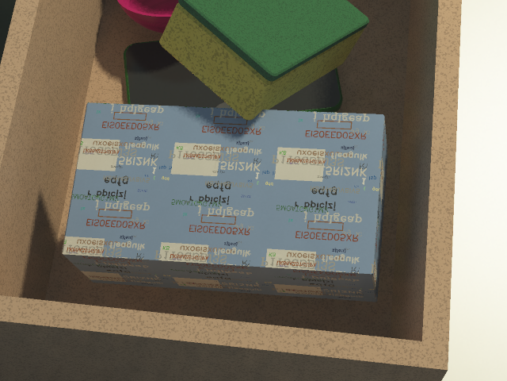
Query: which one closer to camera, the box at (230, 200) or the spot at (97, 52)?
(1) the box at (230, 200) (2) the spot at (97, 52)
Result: (1) the box at (230, 200)
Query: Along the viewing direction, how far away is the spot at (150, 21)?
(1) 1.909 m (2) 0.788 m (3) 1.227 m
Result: (2) 0.788 m
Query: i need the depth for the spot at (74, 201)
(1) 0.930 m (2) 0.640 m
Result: (2) 0.640 m
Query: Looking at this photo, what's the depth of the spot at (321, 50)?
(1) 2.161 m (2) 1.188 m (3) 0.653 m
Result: (3) 0.653 m
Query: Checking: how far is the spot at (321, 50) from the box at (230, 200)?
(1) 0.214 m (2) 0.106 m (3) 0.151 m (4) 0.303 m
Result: (2) 0.106 m
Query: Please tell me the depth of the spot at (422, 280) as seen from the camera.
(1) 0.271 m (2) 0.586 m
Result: (2) 0.586 m
